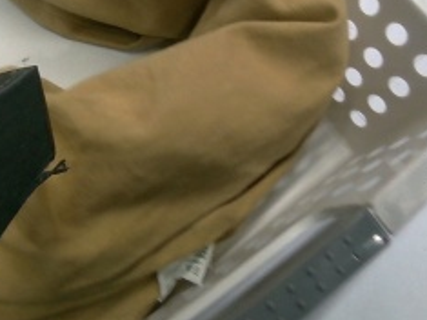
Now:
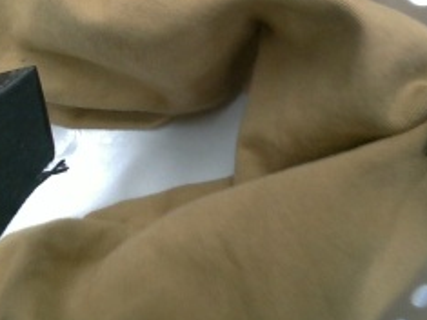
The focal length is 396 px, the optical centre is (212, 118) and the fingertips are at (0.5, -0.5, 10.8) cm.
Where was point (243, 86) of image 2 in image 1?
[198, 19]
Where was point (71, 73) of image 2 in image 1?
out of view
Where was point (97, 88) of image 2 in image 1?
out of view
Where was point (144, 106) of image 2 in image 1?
[127, 22]
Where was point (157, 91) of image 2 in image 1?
[135, 2]
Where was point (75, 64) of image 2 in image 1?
out of view
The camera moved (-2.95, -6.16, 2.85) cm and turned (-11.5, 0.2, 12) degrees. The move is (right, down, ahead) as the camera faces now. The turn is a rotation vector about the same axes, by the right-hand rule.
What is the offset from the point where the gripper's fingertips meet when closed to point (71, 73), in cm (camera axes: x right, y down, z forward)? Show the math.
In image 1: out of view, so can't triangulate
Estimated depth ≈ 12.1 cm
Right of the camera = (x - centre x) * depth / focal length = (71 - 212) * 12.1 / 396 = -4.3 cm
Down from the camera = (y - centre y) * depth / focal length = (73 - 118) * 12.1 / 396 = -1.4 cm
From the fingertips = (right, down, depth) - fingertips = (-4.3, -1.4, 12.1) - (0.5, -0.5, 10.8) = (-4.8, -0.9, 1.3) cm
Between the fingers? no
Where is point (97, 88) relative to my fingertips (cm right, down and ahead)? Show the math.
In image 1: out of view, so can't triangulate
Estimated depth ≈ 12.5 cm
Right of the camera = (x - centre x) * depth / focal length = (97 - 212) * 12.5 / 396 = -3.6 cm
Down from the camera = (y - centre y) * depth / focal length = (88 - 118) * 12.5 / 396 = -0.9 cm
From the fingertips = (right, down, depth) - fingertips = (-3.6, -0.9, 12.5) - (0.5, -0.5, 10.8) = (-4.1, -0.4, 1.7) cm
Between the fingers? no
